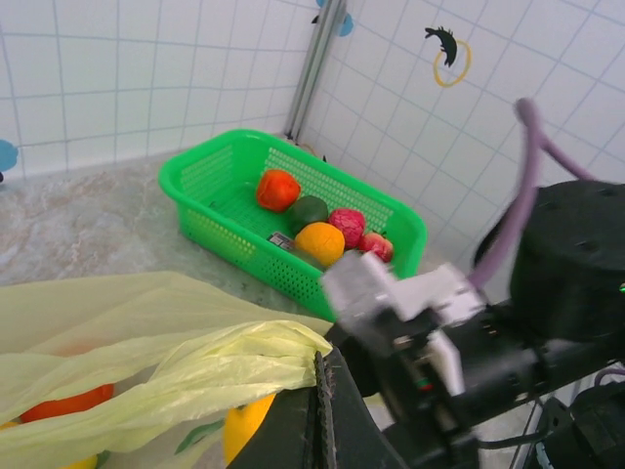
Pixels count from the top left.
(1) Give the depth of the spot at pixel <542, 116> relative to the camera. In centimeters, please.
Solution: The depth is 64.0cm.
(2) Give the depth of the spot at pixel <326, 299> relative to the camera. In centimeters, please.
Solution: The depth is 50.0cm.
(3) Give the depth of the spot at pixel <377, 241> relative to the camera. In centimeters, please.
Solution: The depth is 61.9cm.
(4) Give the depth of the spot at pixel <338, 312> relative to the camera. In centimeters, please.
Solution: The depth is 17.3cm.
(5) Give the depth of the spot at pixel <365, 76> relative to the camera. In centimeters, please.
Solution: The depth is 82.4cm.
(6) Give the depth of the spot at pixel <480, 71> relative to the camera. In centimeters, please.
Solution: The depth is 67.9cm.
